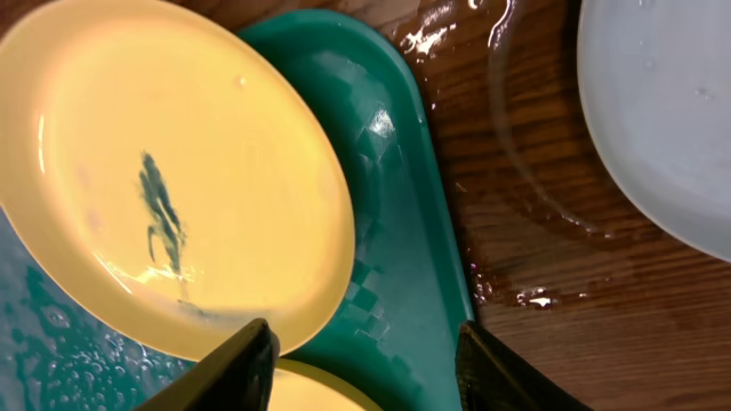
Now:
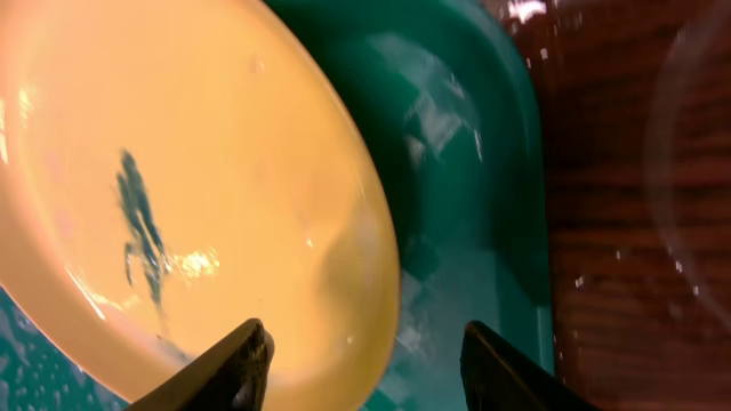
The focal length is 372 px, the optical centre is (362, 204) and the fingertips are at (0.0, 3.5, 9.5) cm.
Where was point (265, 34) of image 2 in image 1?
[237, 54]
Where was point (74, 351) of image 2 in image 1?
[112, 319]
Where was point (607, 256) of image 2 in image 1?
[483, 178]
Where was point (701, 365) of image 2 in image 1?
[550, 238]
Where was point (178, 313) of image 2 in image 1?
[196, 277]
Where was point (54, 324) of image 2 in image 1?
[92, 301]
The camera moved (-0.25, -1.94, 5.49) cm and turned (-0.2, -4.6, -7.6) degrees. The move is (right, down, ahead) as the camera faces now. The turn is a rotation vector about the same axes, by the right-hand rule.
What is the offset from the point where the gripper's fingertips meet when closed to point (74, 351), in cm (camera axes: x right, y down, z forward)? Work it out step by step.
In image 1: (112, 319)
Lens distortion: small
Corrected for the turn = (112, 319) rotated by (0.2, 4.6, 7.6) degrees = (141, 281)
Parallax in y = 281 - 351 = -70 px
Pixels from centre = 281 - 204 = 77 px
Depth = (focal length · move down - pixels from centre · move ahead) / parallax = (372 · (-1.94) - 77 · 5.49) / (-70) = (-721.68 - 422.73) / (-70) = -1144.41 / (-70) = 16.3 cm
Right of the camera ≈ -12.8 cm
Down from the camera ≈ 6.5 cm
Offset = (right, down, depth) - fingertips = (-12.8, 6.5, 16.3) - (0.0, 3.5, 9.5) = (-12.8, 3.0, 6.8) cm
Between the fingers? no
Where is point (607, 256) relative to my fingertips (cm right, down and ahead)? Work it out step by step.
In image 1: (483, 178)
Lens distortion: small
Corrected for the turn = (483, 178) rotated by (0.2, 4.6, 7.6) degrees = (520, 195)
Parallax in x = 520 - 607 = -87 px
Pixels from centre = 520 - 362 = 158 px
Depth = (focal length · move right - pixels from centre · move ahead) / parallax = (372 · (-0.25) - 158 · 5.49) / (-87) = (-93 - 867.42) / (-87) = -960.42 / (-87) = 11.0 cm
Right of the camera = (x - centre x) · depth / focal length = (607 - 362) · 11.0 / 372 = 7.2 cm
Down from the camera = (y - centre y) · depth / focal length = (256 - 204) · 11.0 / 372 = 1.5 cm
Offset = (right, down, depth) - fingertips = (7.2, 1.5, 11.0) - (0.0, 3.5, 9.5) = (7.2, -2.0, 1.5) cm
Between the fingers? no
